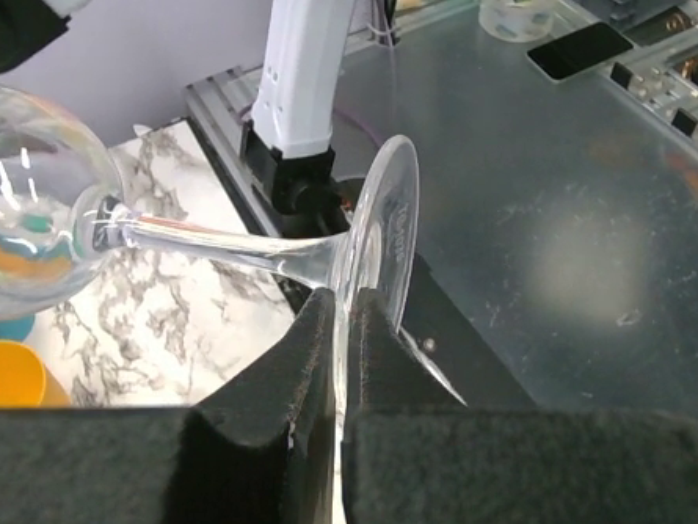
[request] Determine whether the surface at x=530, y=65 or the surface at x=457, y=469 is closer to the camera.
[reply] The surface at x=457, y=469.
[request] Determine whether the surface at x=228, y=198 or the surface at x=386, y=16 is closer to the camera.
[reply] The surface at x=228, y=198.
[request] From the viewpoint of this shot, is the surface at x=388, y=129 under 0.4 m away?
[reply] No.
